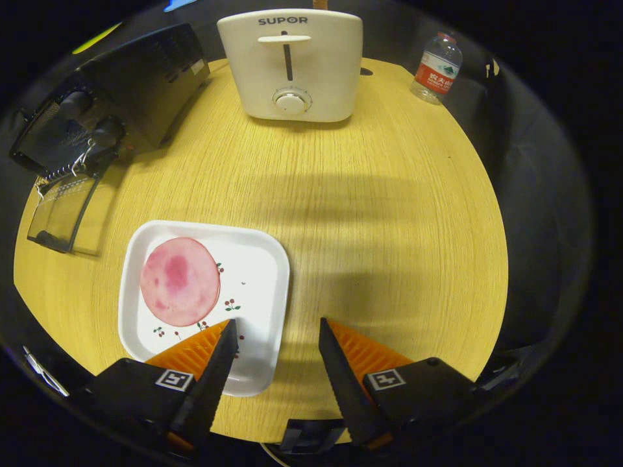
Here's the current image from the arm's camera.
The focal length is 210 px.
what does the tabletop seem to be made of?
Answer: light wood or wood laminate
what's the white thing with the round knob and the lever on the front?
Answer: it's a toaster.
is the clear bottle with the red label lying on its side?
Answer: no, it's upright
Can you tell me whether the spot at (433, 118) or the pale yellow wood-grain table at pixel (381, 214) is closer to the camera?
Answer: the pale yellow wood-grain table at pixel (381, 214)
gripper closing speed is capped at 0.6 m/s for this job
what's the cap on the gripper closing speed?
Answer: the gripper closing speed is capped at 0.6 m/s.
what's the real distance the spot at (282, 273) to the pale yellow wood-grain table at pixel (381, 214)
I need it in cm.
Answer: 9.7 cm
